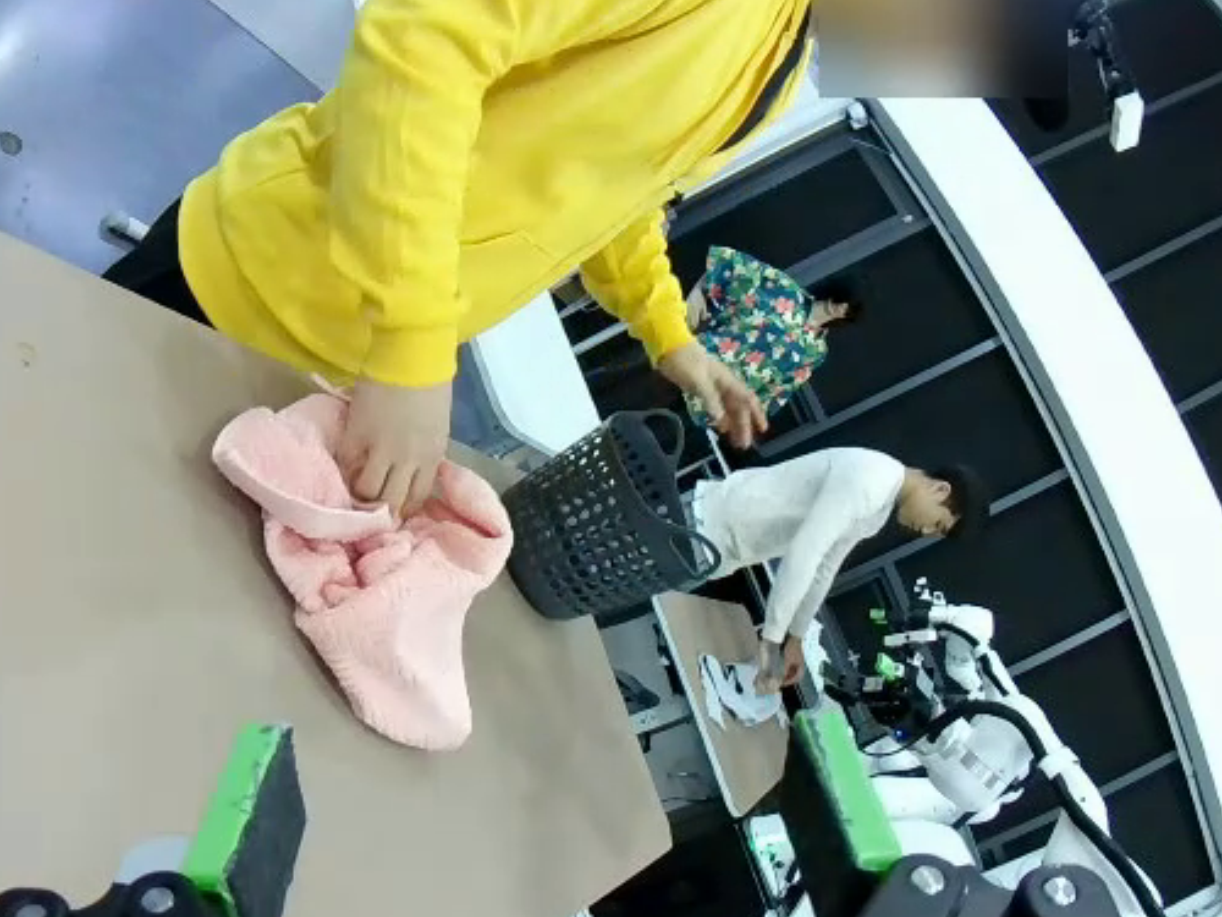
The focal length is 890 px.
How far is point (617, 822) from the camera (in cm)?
105.6
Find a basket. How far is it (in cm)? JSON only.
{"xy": [602, 534], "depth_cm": 105.1}
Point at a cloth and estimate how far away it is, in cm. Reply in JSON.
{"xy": [509, 130], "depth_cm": 76.7}
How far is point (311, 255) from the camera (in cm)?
81.3
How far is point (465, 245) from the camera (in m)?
0.828
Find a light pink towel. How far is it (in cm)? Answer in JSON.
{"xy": [384, 590], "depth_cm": 71.1}
